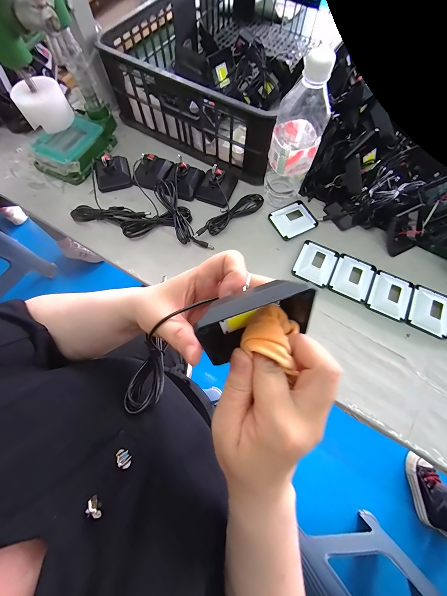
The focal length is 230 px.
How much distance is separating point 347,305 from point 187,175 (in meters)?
0.391

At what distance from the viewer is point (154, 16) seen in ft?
1.688

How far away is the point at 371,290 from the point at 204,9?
2.761 ft

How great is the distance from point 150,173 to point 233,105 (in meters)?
0.197

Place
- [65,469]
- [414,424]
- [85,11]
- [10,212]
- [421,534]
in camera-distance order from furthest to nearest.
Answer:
[10,212] > [421,534] > [85,11] > [414,424] > [65,469]

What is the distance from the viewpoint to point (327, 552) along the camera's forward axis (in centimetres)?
73.7

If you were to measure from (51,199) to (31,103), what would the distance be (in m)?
0.153

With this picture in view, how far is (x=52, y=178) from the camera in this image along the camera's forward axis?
1.613 feet

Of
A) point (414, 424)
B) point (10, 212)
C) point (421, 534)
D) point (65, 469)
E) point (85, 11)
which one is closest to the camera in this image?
point (65, 469)

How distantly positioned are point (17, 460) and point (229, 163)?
0.534 metres

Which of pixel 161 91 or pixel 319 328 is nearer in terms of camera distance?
pixel 319 328

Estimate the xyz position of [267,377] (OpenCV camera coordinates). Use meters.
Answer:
(0.027, 0.049, 0.145)

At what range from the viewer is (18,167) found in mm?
499

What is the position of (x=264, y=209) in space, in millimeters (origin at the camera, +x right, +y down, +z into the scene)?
(82, -177, 470)

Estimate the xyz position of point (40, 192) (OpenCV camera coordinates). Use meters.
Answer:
(-0.378, -0.219, 0.483)

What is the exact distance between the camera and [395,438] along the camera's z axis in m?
0.340

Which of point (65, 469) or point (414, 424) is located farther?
point (414, 424)

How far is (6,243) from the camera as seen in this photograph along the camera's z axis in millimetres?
926

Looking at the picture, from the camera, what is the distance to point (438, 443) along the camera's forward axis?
1.118ft

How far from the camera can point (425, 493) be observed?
0.894 metres

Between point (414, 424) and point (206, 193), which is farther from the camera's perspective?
point (206, 193)

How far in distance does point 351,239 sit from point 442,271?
6.62 inches

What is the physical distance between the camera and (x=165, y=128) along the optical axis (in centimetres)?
51.5
